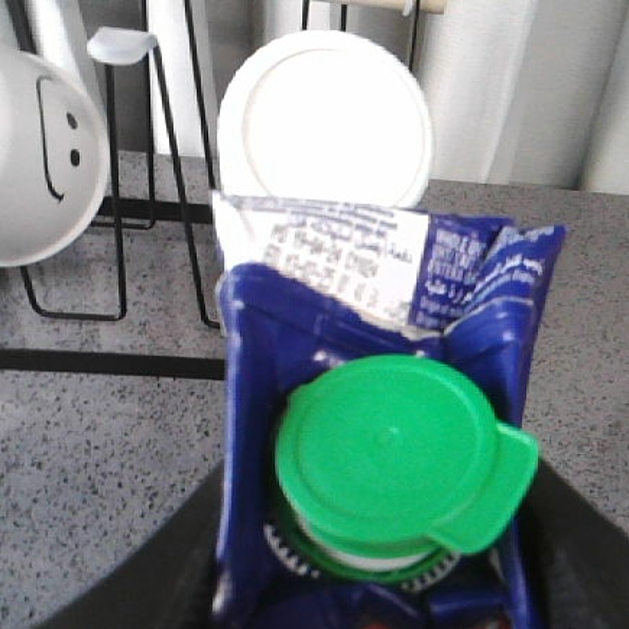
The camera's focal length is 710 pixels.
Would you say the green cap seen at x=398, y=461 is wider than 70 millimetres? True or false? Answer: False
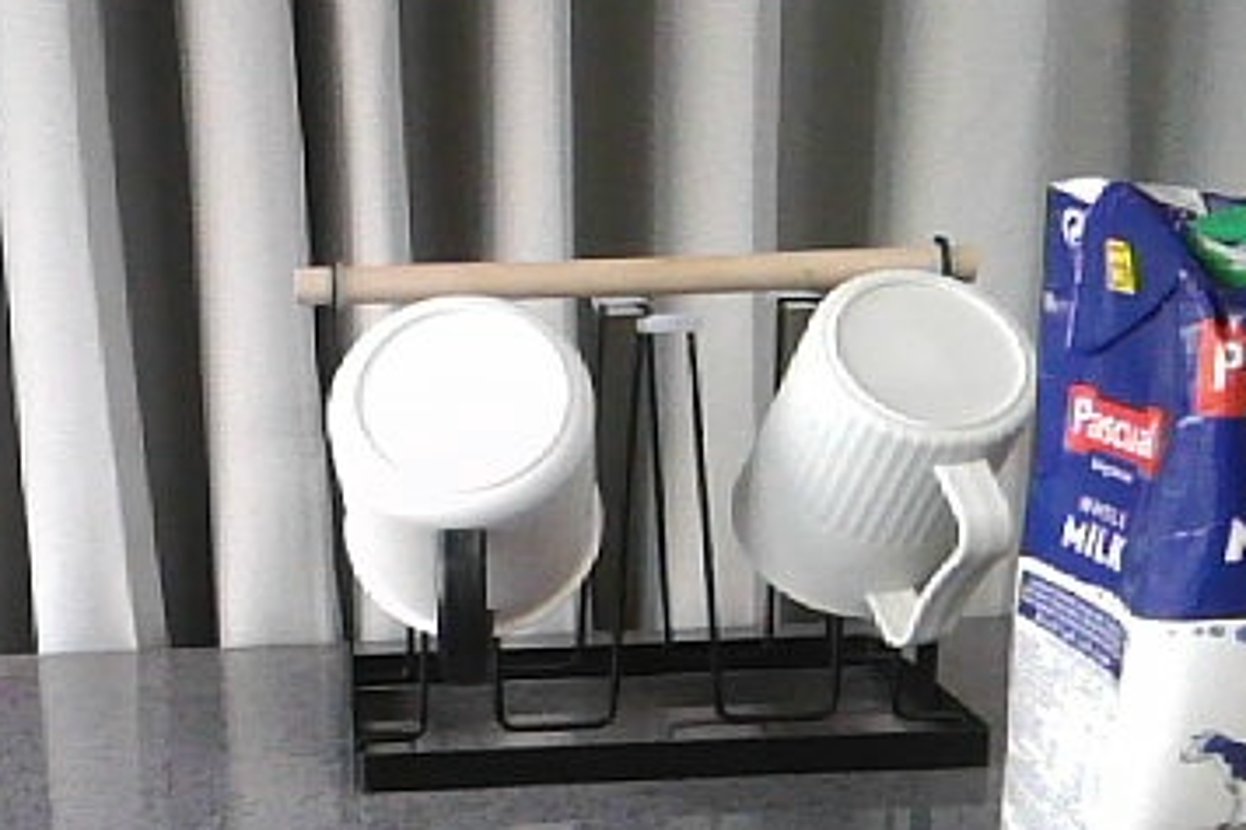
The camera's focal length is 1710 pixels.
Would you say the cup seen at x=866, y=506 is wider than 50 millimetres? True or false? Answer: True
